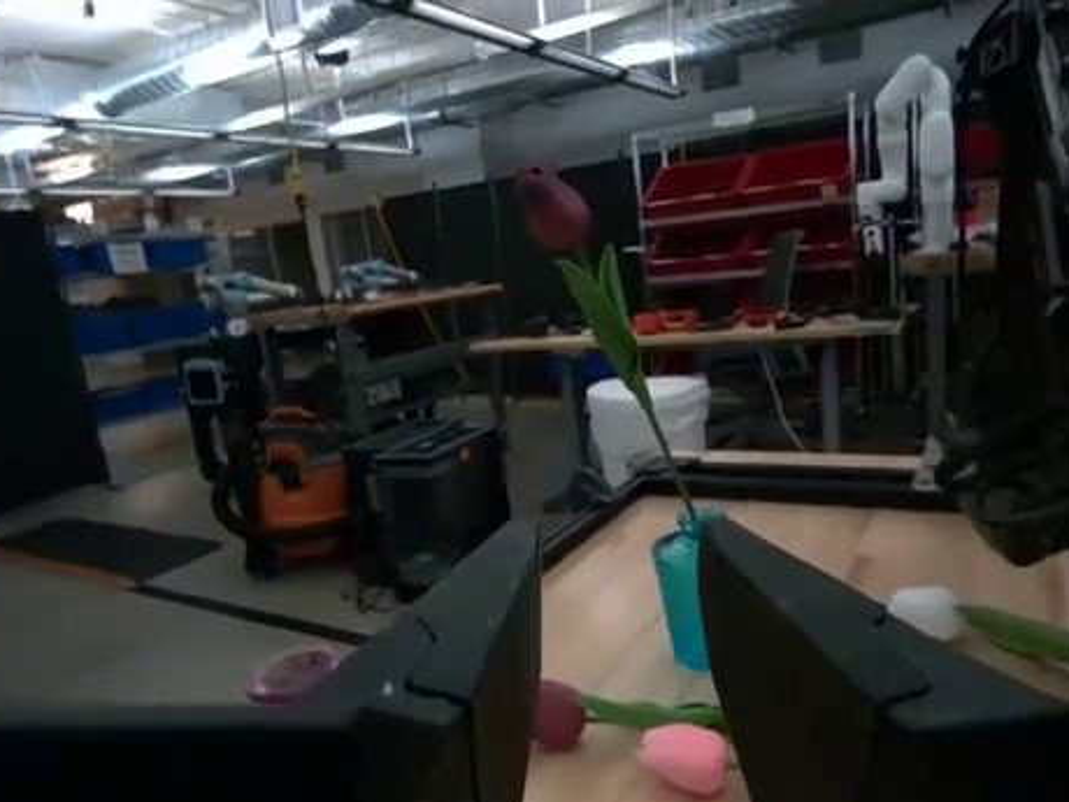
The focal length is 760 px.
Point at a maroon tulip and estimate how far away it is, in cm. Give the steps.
Pixel: (554, 208)
Endpoints: (530, 231), (573, 189)
Size in pixels = sqrt((573 - 530)^2 + (231 - 189)^2) = 60 px
True size: about 3.4 cm
Depth = focal length * true size / size in pixels = 760 * 3.4 / 60 = 43.1 cm
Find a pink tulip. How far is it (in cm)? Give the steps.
Pixel: (684, 752)
Endpoints: (643, 742), (727, 770)
Size in pixels = sqrt((727 - 643)^2 + (770 - 742)^2) = 89 px
True size: about 4.5 cm
Depth = focal length * true size / size in pixels = 760 * 4.5 / 89 = 38.4 cm
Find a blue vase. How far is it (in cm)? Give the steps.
Pixel: (672, 549)
Endpoints: (675, 656), (690, 519)
Size in pixels = sqrt((690 - 675)^2 + (656 - 519)^2) = 138 px
True size: about 9.4 cm
Depth = focal length * true size / size in pixels = 760 * 9.4 / 138 = 51.8 cm
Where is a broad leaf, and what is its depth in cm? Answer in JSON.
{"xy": [1019, 635], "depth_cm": 46.8}
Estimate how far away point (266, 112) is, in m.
5.410
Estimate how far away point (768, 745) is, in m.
0.084
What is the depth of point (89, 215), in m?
5.315
